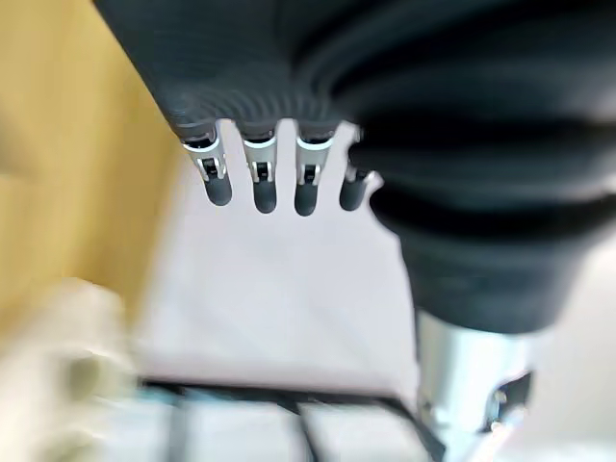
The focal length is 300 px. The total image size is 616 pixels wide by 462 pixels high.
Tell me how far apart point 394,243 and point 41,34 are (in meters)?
0.412

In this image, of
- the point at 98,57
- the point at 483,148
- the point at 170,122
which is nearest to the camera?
the point at 483,148

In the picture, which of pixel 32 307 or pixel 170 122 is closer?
pixel 170 122

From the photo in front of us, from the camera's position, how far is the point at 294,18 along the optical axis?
0.138 feet

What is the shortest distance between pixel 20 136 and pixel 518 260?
0.861ft

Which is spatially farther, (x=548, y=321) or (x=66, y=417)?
(x=66, y=417)

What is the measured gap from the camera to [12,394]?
185 millimetres

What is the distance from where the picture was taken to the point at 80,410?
0.238m

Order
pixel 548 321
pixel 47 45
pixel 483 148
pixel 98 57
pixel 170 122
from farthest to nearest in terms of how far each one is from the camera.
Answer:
pixel 98 57 > pixel 47 45 > pixel 170 122 > pixel 548 321 > pixel 483 148

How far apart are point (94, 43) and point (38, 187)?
4.47 inches

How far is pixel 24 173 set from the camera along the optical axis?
0.638 feet

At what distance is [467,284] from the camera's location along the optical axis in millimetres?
60

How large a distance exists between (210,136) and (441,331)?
0.353 feet

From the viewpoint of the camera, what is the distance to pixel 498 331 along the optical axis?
0.064 m

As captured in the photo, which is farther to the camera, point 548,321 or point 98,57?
point 98,57

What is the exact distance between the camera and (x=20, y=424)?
7.58 inches

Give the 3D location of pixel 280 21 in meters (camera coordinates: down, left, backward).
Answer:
(-0.033, 0.004, -0.043)

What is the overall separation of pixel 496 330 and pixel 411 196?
0.035m

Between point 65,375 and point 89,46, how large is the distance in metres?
0.243

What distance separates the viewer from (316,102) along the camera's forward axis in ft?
0.205

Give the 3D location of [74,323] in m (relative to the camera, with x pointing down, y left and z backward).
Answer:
(0.055, 0.177, -0.223)

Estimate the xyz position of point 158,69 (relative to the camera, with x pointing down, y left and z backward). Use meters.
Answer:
(-0.037, 0.031, -0.061)

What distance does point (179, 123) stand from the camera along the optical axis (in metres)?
0.091
